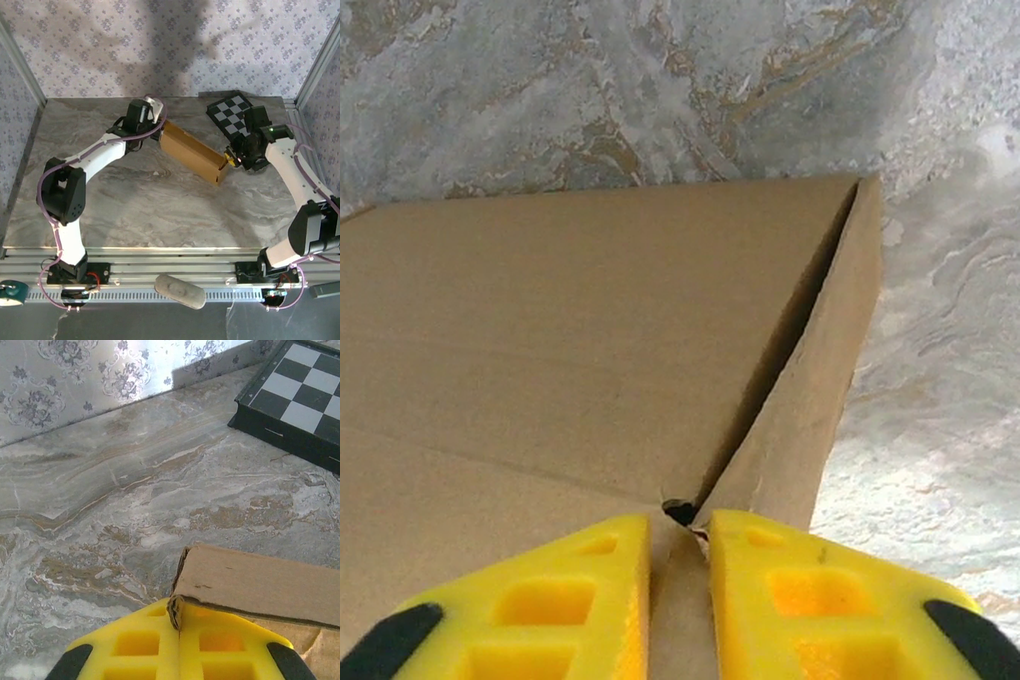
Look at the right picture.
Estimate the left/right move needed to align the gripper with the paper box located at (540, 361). Left 3.5 centimeters
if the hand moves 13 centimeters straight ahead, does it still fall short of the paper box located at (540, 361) No
